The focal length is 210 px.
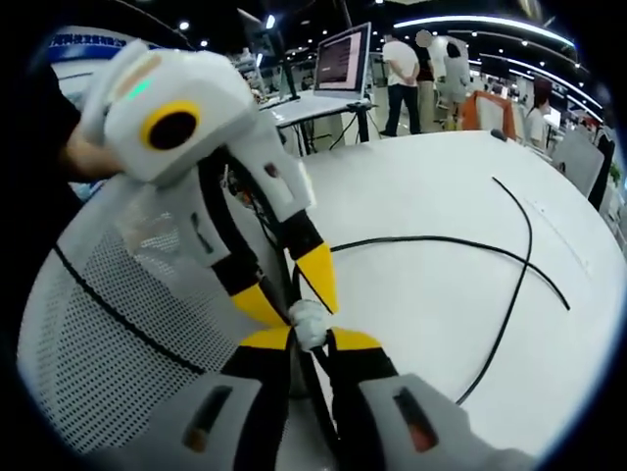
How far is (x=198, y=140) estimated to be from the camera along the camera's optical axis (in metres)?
0.081

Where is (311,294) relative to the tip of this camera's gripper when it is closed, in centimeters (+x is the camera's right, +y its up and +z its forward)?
(-0.7, -1.2, 13.2)

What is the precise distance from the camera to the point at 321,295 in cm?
12.6

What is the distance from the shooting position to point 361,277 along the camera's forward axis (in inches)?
10.42

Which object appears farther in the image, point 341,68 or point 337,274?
point 341,68

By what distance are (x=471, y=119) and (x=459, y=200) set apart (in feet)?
6.684

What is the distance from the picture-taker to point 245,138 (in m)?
0.108

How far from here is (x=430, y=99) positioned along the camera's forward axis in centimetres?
232.0

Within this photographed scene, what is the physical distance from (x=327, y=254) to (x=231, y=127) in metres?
0.090

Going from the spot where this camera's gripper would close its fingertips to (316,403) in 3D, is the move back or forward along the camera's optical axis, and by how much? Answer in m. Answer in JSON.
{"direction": "forward", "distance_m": 0.039}

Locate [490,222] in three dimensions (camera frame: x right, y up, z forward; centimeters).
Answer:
(32.9, 2.8, 28.0)

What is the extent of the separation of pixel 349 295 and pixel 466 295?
0.160 m

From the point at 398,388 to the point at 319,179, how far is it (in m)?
0.457

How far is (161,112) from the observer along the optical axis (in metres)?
0.051

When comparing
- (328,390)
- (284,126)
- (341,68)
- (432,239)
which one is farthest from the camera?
(341,68)

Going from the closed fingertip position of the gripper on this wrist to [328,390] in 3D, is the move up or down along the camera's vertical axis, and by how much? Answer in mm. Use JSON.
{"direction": "down", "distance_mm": 96}

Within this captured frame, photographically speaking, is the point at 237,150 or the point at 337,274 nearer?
the point at 237,150

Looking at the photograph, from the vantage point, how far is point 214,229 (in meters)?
0.112

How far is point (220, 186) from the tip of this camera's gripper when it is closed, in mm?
116

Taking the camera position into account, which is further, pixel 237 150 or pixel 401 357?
pixel 401 357

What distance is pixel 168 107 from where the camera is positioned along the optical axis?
5.1 cm

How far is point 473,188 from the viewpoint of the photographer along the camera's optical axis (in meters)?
0.356

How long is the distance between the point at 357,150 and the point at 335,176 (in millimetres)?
168

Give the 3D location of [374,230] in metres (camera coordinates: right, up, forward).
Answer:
(0.098, 0.011, 0.322)

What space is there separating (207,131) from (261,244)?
26.9cm

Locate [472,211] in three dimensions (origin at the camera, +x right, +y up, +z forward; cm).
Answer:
(30.5, 4.9, 30.8)

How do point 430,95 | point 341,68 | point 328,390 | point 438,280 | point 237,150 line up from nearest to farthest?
point 237,150 < point 328,390 < point 438,280 < point 341,68 < point 430,95
